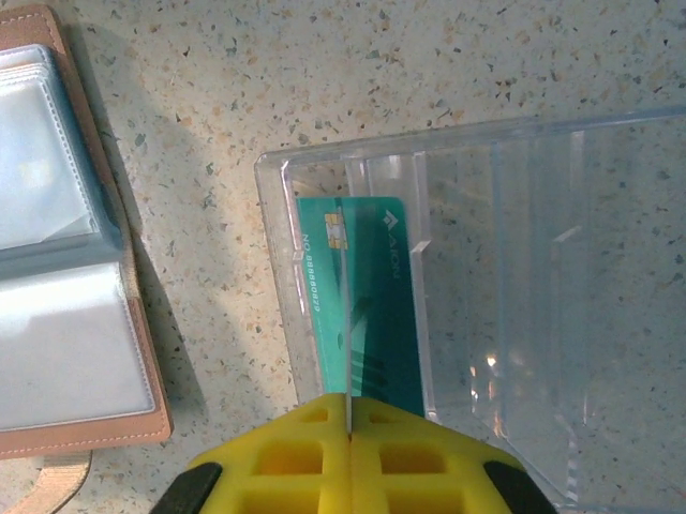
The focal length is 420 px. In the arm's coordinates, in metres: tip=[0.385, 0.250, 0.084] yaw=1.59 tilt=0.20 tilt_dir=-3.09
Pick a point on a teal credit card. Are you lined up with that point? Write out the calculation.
Teal credit card: at (366, 227)
Where the gripper would land: (350, 367)
Gap right in the picture ≈ 0.005 m
Gap up in the picture ≈ 0.039 m
Picture right, in the arm's axes = (cos(yaw), sin(yaw)) = (cos(1.59), sin(1.59)) = (-0.019, 1.000)
Picture up, in the arm's axes = (-sin(yaw), cos(yaw)) = (-1.000, -0.019)
Move = gap right · picture right + gap up · picture up = 0.005 · (-0.019, 1.000) + 0.039 · (-1.000, -0.019) = (-0.039, 0.004) m
Goal = tip + move = (0.385, 0.250) + (-0.039, 0.004) = (0.346, 0.254) m
Distance to move = √((-0.039)² + 0.004²) = 0.039 m
Lined up (within 0.02 m)? 0.039 ≥ 0.02, so no
